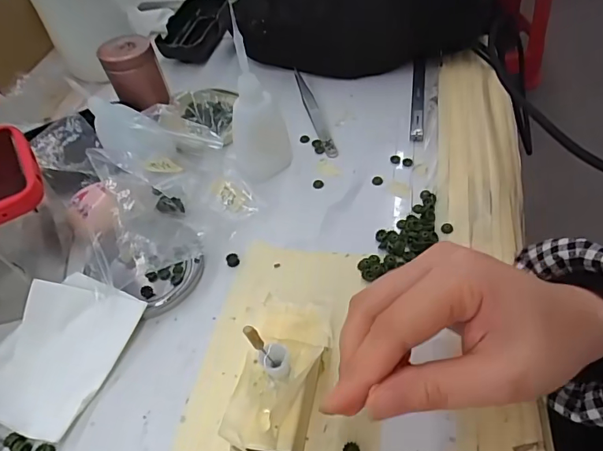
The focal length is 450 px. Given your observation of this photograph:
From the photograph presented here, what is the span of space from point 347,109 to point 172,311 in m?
0.235

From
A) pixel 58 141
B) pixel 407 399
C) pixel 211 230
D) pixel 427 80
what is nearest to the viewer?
pixel 407 399

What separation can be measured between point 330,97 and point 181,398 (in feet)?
0.953

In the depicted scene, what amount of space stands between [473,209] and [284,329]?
0.168m

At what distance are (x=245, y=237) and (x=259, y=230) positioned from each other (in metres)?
0.012

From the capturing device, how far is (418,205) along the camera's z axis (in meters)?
0.331

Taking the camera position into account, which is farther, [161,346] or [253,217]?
[253,217]

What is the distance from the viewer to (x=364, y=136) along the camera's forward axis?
389 mm

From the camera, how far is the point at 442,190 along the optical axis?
1.099 ft

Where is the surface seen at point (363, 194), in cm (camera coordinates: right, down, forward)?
(4.9, -2.4, 35.1)

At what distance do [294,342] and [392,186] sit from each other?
164 millimetres

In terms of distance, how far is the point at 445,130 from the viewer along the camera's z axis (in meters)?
0.378

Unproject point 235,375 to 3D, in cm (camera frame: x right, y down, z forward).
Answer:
(-3.8, 8.8, 26.6)

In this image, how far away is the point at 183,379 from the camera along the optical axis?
0.882 ft

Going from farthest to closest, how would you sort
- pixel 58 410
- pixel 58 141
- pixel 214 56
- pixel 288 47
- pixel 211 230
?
1. pixel 288 47
2. pixel 214 56
3. pixel 58 141
4. pixel 211 230
5. pixel 58 410

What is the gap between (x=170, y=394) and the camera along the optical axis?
264mm

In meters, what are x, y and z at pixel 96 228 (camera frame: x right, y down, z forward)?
(-0.142, 0.003, 0.329)

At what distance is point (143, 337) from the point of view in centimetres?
29.1

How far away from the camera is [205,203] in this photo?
35.5 centimetres

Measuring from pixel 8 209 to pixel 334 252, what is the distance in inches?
7.63

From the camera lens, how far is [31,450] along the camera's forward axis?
0.249 meters

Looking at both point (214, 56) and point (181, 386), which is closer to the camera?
point (181, 386)

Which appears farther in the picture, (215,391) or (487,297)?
(215,391)
